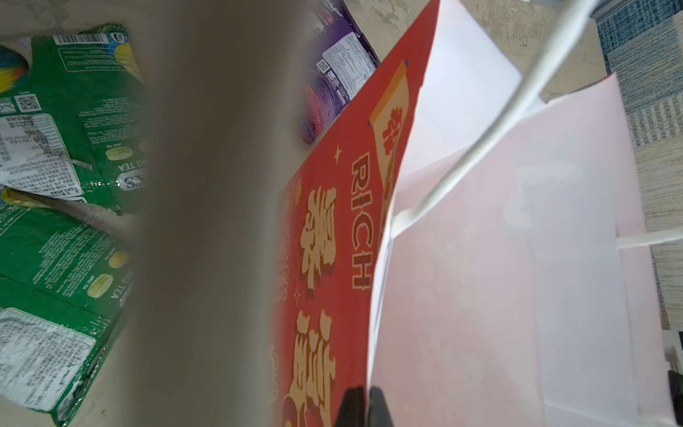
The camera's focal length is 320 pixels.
Quick one: depth of the red wall @ (x=329, y=244)? -> roughly 13.3 centimeters
Does the spot at (x=114, y=305) lie beyond 20 centimeters of the camera? -> yes
How far back from the lens is the spot at (x=133, y=237)? -> roughly 30.1 centimeters
Please identify which of the spot at (x=345, y=125) and the spot at (x=5, y=290) is nearest the camera. -> the spot at (x=345, y=125)
closest to cam between the spot at (x=155, y=315) and the spot at (x=59, y=263)? -> the spot at (x=59, y=263)
What distance separates the red wall @ (x=329, y=244) from the spot at (x=5, y=290)? -> roughly 25.7 centimeters
Range to the spot at (x=113, y=58)? -> roughly 30.0 centimeters
